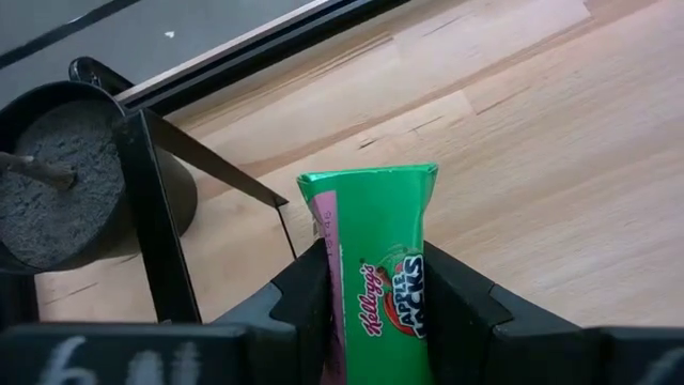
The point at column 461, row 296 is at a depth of 70mm.
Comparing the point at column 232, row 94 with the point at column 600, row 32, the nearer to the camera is the point at column 600, row 32.
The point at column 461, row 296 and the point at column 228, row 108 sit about 289mm from each other.
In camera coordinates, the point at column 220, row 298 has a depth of 271mm.
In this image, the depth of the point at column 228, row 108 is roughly 309mm.
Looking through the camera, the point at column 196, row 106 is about 315mm away.
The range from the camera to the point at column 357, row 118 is 285mm.
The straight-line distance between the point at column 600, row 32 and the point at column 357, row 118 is 185mm.
